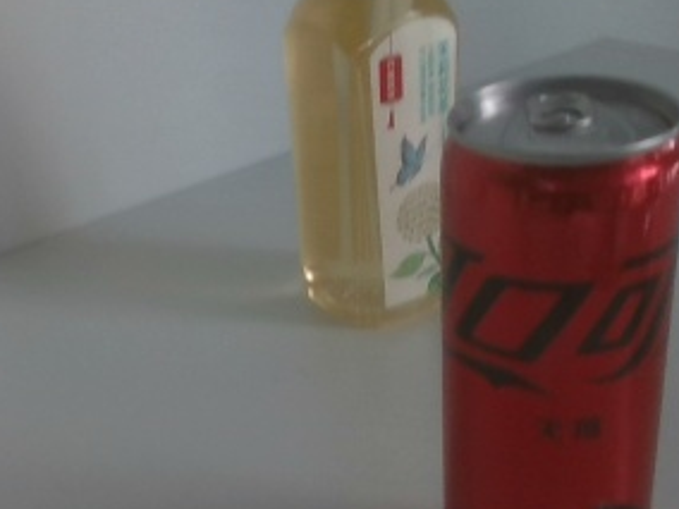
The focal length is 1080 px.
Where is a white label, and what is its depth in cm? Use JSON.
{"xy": [417, 51], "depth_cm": 43.2}
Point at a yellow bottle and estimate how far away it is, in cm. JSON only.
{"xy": [374, 22], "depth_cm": 42.4}
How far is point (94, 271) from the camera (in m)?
0.575
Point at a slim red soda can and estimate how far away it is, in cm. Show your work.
Location: (565, 144)
Edge pixels: (445, 358), (663, 358)
Size in the image = 663 - 445 = 218 px
Actual size ≈ 5.3 cm
Distance = focal length * actual size / size in the image = 1080 * 5.3 / 218 = 26.3 cm
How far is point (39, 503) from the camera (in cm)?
40.1
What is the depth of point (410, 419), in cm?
42.5
